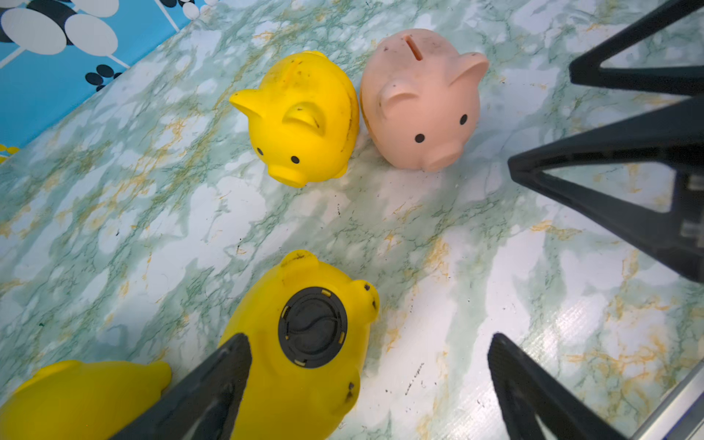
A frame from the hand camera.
Moving straight along its axis, the tool tip reaches the level of the pink piggy bank seen at (419,94) after 132mm.
Taken left-right from the claw, the scuffed piggy bank seen at (301,110) is located 45mm to the left.
Measured against the claw, the pink piggy bank seen at (419,94) lies right.
The up/down offset of the scuffed piggy bank seen at (301,110) from the tool axis, in the gripper frame, is 66mm up.
